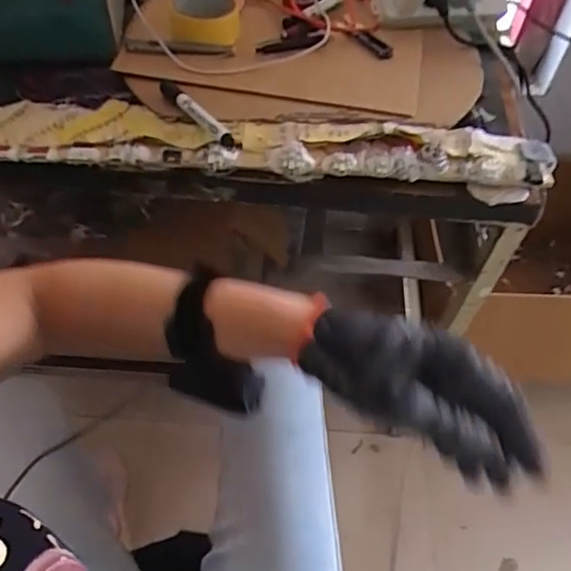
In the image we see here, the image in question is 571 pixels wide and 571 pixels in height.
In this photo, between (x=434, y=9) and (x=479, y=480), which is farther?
(x=434, y=9)

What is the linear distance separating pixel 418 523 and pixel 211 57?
3.243 ft

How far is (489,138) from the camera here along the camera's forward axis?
0.67 metres

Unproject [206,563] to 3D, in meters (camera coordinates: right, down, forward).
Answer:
(-0.082, 0.286, 0.583)

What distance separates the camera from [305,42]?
0.74m

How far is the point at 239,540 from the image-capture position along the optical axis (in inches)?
20.97

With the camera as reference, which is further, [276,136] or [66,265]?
[276,136]

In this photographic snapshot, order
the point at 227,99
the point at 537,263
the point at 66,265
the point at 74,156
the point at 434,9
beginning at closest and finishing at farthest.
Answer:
the point at 66,265, the point at 74,156, the point at 227,99, the point at 434,9, the point at 537,263

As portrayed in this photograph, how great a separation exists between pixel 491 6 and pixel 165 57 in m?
0.48

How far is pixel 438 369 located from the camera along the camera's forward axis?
0.31 m

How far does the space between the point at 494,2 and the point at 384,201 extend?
398 mm

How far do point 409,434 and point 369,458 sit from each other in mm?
102

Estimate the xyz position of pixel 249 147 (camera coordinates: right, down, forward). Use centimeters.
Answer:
(-4.1, -15.4, 63.7)

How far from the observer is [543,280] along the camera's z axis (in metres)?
1.55

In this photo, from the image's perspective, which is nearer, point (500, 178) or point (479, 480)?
point (479, 480)

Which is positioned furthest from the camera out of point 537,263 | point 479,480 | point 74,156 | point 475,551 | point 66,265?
point 537,263

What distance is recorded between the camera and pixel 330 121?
0.66 meters

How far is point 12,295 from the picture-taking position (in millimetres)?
387

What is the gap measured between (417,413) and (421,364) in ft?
0.09

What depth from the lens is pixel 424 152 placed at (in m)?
0.63

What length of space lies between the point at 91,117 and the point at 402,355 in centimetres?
49.2

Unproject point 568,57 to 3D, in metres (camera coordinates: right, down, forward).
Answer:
(0.574, -0.463, 1.151)

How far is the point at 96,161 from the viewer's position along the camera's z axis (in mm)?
618
